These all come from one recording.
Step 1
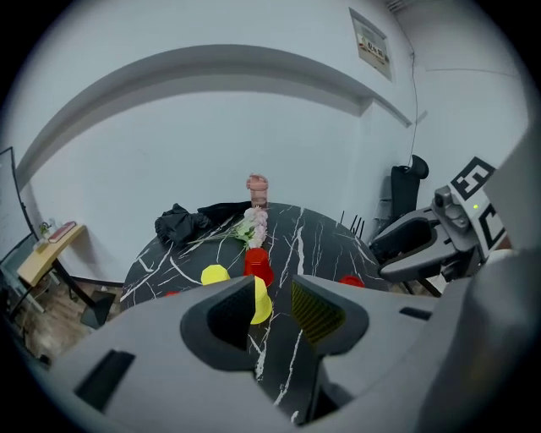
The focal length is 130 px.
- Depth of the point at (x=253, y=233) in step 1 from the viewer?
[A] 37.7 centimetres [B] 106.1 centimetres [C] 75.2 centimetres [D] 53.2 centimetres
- A
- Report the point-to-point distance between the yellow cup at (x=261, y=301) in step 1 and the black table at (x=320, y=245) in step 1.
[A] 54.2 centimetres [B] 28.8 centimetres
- B
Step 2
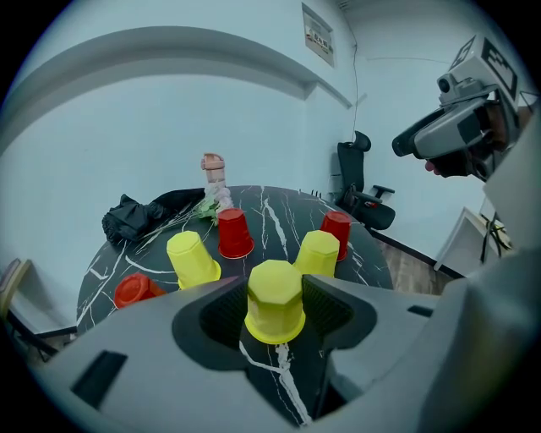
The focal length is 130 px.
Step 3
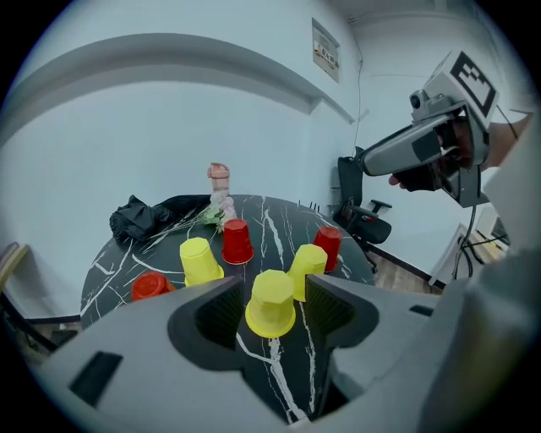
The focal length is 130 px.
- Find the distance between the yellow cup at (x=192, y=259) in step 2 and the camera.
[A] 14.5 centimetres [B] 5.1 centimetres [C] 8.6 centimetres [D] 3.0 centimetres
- A
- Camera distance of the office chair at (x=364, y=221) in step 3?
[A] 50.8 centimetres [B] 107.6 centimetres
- B
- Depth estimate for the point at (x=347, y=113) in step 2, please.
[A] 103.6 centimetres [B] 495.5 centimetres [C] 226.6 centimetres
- A
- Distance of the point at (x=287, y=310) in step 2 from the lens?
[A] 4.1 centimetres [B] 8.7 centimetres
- B
